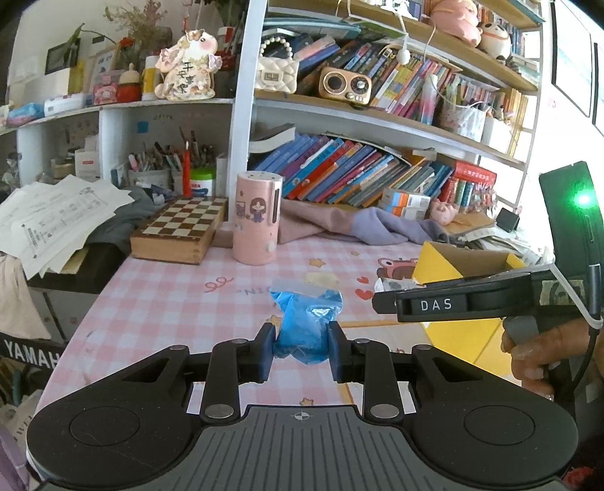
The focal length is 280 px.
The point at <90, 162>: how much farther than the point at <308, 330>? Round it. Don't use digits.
Fifty-one centimetres
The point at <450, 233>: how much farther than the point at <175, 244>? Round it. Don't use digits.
Twenty-eight centimetres
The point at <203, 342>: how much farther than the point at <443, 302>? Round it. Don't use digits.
Twenty centimetres
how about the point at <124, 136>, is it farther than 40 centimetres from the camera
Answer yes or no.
Yes
